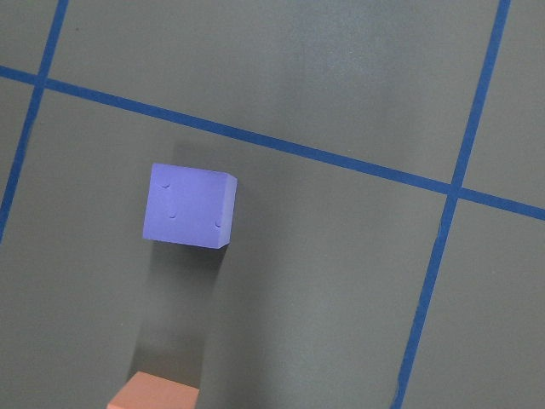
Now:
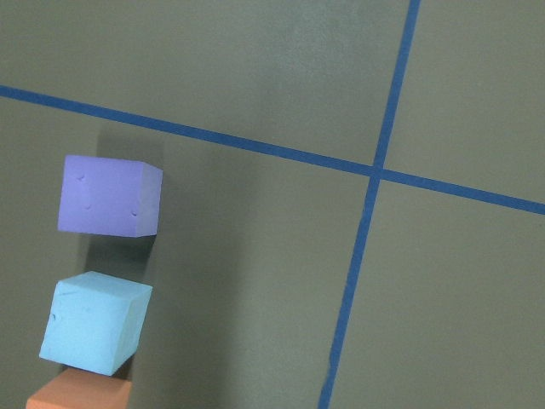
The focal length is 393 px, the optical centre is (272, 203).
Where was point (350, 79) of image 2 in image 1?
[431, 94]
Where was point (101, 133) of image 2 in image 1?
[178, 140]
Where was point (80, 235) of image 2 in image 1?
[153, 241]
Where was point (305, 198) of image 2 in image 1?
[379, 213]
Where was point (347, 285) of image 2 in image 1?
[419, 304]
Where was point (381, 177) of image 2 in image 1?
[460, 196]
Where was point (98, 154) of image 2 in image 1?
[177, 161]
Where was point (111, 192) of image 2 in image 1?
[195, 203]
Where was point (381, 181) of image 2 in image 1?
[460, 200]
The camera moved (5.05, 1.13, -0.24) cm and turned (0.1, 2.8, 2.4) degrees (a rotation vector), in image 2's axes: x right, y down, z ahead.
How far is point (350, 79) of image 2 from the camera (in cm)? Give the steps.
Same point in image 1: (431, 94)
Lens distortion: small
Without the rotation = (431, 94) rotated by (-0.1, -2.8, -2.4) degrees = (404, 91)
Disparity in x = 404 - 350 = 54 px
Pixels from centre = 404 - 272 = 132 px
Depth = (focal length * move right - pixels from centre * move ahead) / disparity = (393 * 5.05 - 132 * (-0.24)) / 54 = (1984.65 - (-31.68)) / 54 = 2016.33 / 54 = 37.3 cm
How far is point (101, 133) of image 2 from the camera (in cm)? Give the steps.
Same point in image 1: (178, 140)
Lens distortion: small
Without the rotation = (178, 140) rotated by (-0.1, -2.8, -2.4) degrees = (155, 144)
Disparity in x = 155 - 101 = 54 px
Pixels from centre = 155 - 272 = -117 px
Depth = (focal length * move right - pixels from centre * move ahead) / disparity = (393 * 5.05 - (-117) * (-0.24)) / 54 = (1984.65 - 28.08) / 54 = 1956.57 / 54 = 36.2 cm
